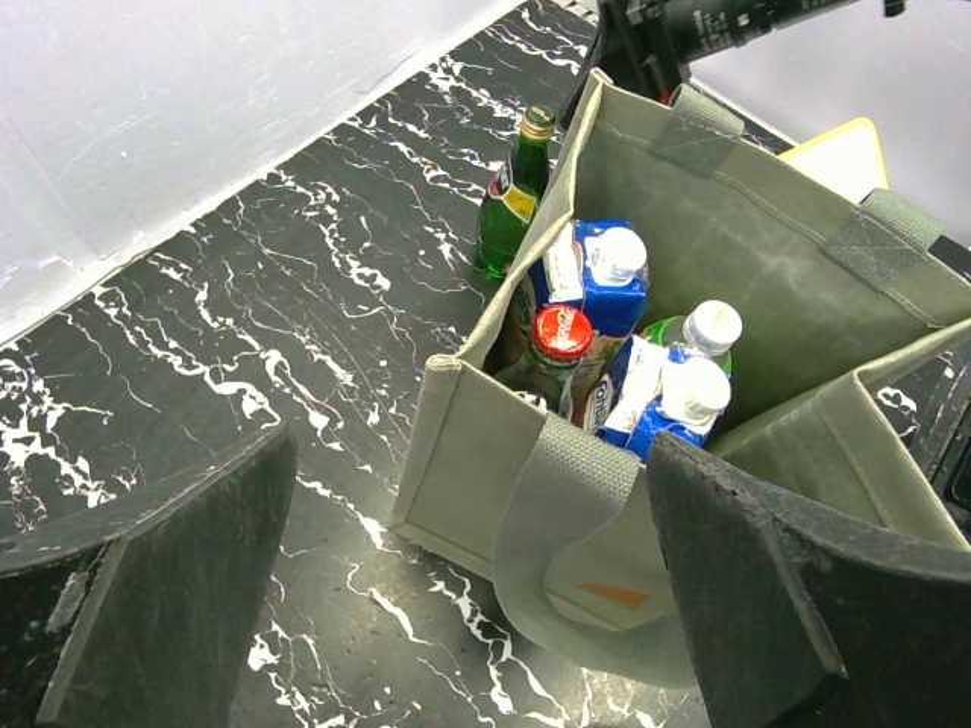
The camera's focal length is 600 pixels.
Question: Exercise: find the lateral displacement from the fingertips to the bag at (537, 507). Answer in centimetres. Tell me briefly.
Answer: Probably 2.7 cm to the right.

Question: Is my hand nearer to the white cap at (713, 326) or to the bottle at (510, 200)? Tell me briefly.
Answer: That's the white cap.

Question: What distance is the bag from the camera at? Answer in centimetres. Tell me briefly.
Answer: 24.2 cm.

